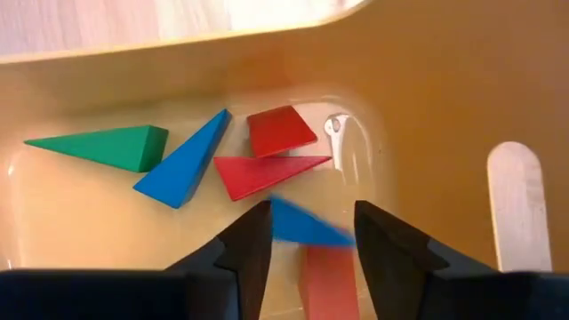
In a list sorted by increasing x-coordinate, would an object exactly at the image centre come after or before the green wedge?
After
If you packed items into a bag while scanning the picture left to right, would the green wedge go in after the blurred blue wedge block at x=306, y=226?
No
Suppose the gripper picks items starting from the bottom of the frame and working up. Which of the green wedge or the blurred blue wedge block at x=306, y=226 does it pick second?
The green wedge
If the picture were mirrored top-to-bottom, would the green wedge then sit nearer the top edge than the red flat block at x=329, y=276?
No
